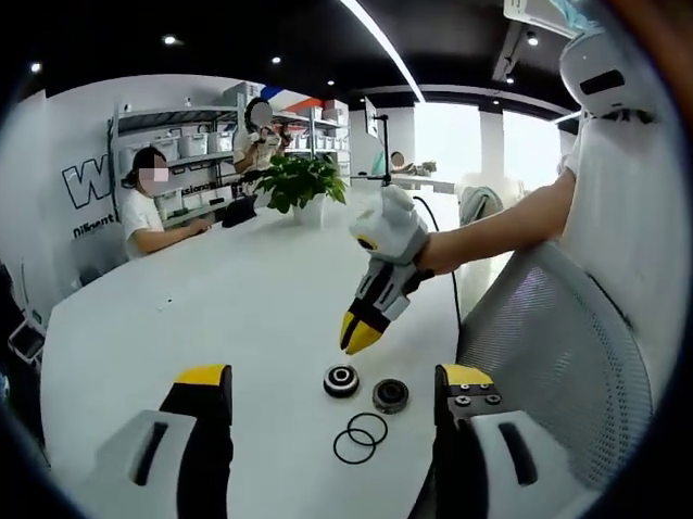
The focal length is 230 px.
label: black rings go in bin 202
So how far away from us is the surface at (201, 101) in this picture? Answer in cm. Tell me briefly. Close to 206.3 centimetres.
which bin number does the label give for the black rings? bin 202
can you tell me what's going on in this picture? someone is holding a white and black gripper with yellow tips over a few small round parts on a big white table, with other people and shelves in the background.
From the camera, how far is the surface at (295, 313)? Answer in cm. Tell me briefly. Around 40.6 centimetres.
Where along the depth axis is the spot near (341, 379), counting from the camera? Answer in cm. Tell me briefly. That's 24.9 centimetres.
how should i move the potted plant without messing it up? hold it by the white pot and keep it upright so the leaves don't get crushed.
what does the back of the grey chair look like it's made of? it looks like a perforated mesh material.
